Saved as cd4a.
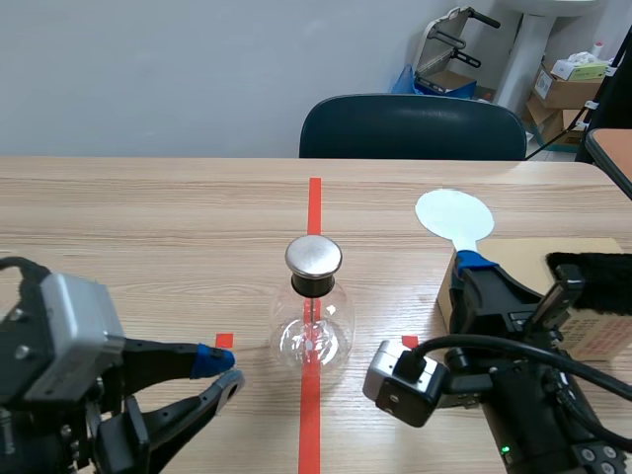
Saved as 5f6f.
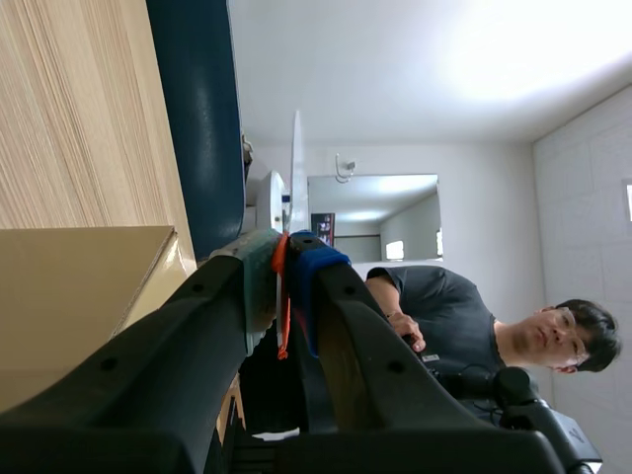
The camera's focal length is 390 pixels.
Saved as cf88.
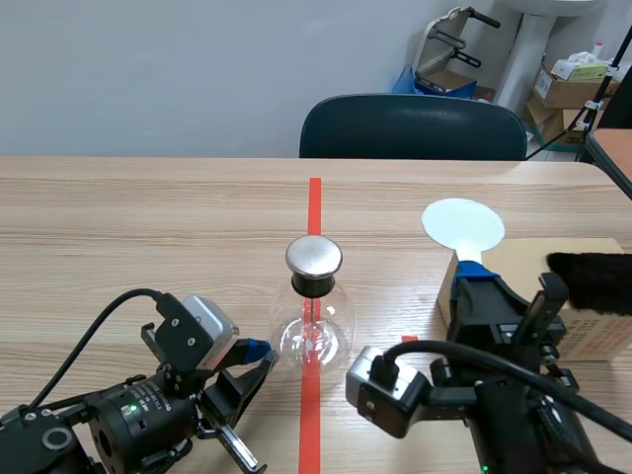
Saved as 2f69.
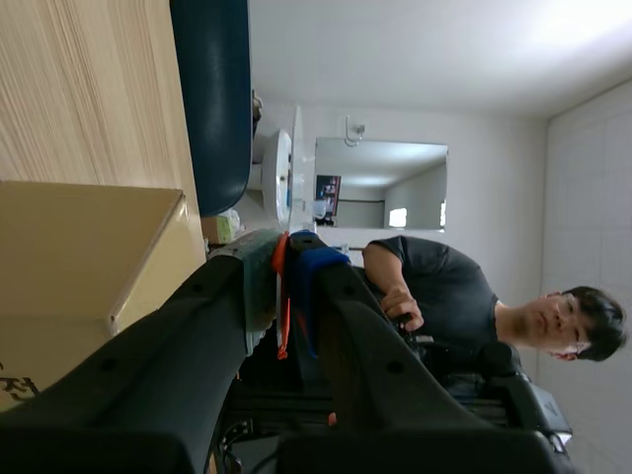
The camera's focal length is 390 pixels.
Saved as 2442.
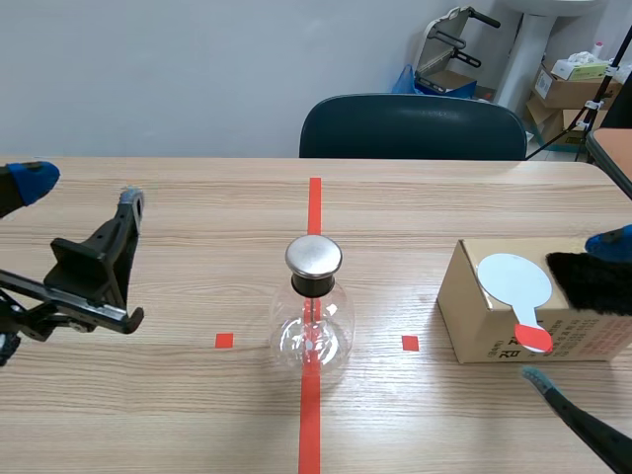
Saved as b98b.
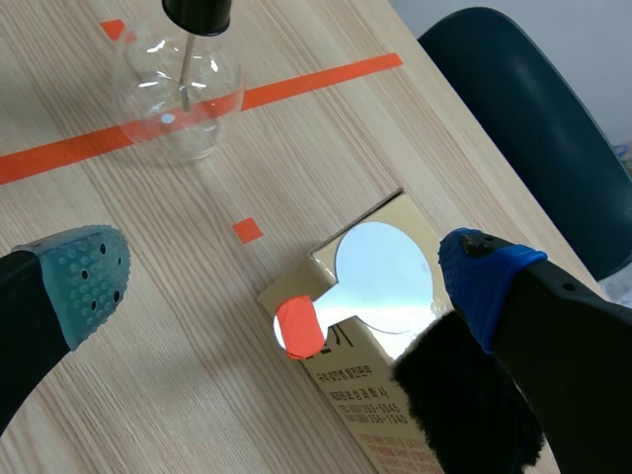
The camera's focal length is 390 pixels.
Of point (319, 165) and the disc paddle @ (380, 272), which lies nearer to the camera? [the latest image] The disc paddle @ (380, 272), it seems.
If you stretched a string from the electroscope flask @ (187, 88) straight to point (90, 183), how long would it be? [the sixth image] ~0.4 feet
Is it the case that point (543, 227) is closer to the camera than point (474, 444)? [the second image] no
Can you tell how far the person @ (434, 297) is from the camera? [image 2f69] Its depth is about 3.6 feet.
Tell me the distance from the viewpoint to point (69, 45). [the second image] About 0.9 feet from the camera.
